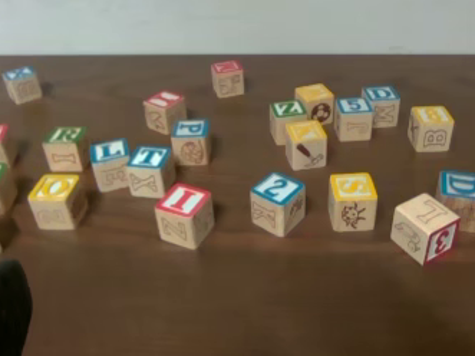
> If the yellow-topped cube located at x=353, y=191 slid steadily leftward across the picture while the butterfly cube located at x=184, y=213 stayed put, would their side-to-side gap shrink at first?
Yes.
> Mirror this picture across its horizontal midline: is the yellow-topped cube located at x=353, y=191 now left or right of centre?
Right.
